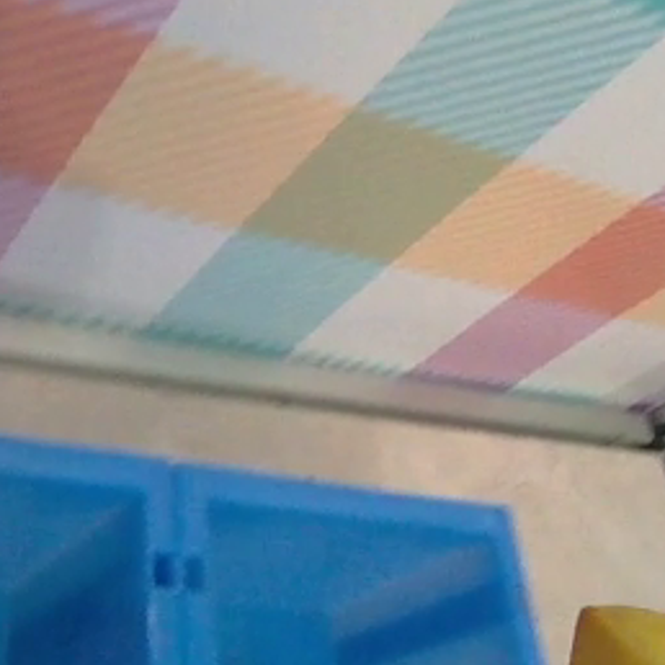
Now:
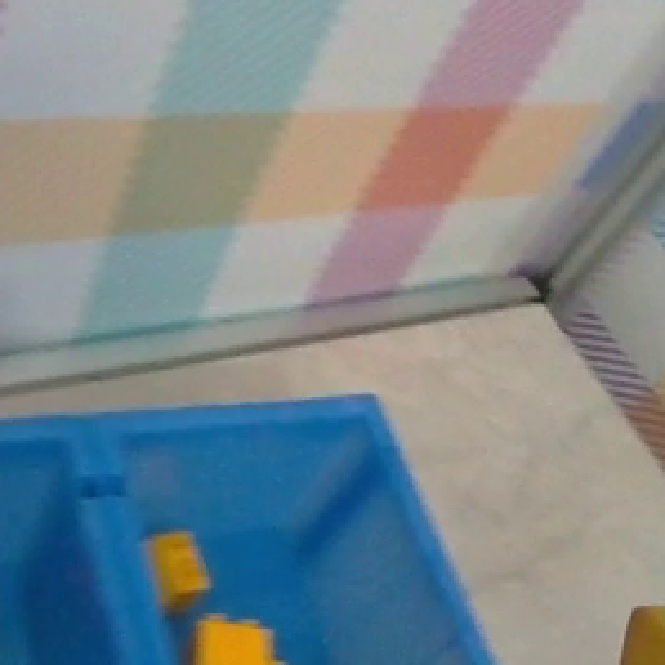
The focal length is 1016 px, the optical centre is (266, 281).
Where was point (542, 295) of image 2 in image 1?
[656, 444]
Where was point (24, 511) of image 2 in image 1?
[36, 553]
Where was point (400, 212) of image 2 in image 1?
[560, 308]
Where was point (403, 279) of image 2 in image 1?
[522, 380]
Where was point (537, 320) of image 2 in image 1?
[647, 473]
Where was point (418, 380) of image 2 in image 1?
[511, 505]
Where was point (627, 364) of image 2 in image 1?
out of view
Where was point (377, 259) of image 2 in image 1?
[508, 349]
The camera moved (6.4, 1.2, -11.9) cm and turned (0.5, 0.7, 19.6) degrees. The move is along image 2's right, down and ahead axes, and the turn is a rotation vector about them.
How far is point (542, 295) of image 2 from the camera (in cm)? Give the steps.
Same point in image 1: (656, 444)
Lens distortion: small
Corrected for the turn = (656, 444) rotated by (-0.5, -0.7, -19.6) degrees = (676, 314)
Parallax in x = 676 - 542 = 134 px
Pixels from centre = 676 - 266 = 410 px
Depth = (focal length · move right - pixels from centre · move ahead) / parallax = (1016 · 6.4 - 410 · (-11.9)) / 134 = (6502.4 - (-4879)) / 134 = 11381.4 / 134 = 84.9 cm
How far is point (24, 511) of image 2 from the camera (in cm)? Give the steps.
Same point in image 1: (36, 553)
Lens distortion: small
Corrected for the turn = (36, 553) rotated by (-0.5, -0.7, -19.6) degrees = (129, 627)
Parallax in y = 627 - 511 = 116 px
Pixels from centre = 627 - 281 = 346 px
Depth = (focal length · move down - pixels from centre · move ahead) / parallax = (1016 · 1.2 - 346 · (-11.9)) / 116 = (1219.2 - (-4117.4)) / 116 = 5336.6 / 116 = 46.0 cm
